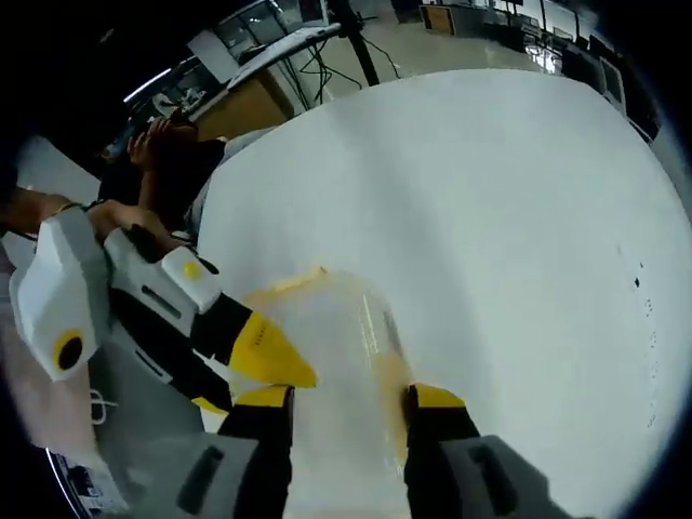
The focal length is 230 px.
the spot at (385,97) distance from the table at (487,216) (cm) ... 29
d(the spot at (489,367), the spot at (263,334)) (cm) ... 17
nearest pick (the spot at (375,103), the spot at (417,284)) ... spot at (417,284)
